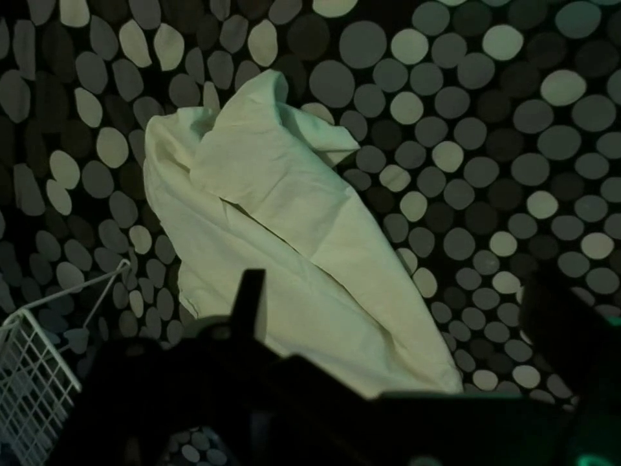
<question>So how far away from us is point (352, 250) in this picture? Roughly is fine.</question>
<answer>48 centimetres.</answer>
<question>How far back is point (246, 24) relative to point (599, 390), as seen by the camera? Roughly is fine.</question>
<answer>Approximately 41 centimetres.</answer>
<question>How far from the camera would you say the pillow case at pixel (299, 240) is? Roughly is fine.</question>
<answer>50 centimetres or so.</answer>
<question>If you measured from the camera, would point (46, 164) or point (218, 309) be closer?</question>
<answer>Point (218, 309) is the nearer one.</answer>
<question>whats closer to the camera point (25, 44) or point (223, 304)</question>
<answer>I'd say point (223, 304).</answer>
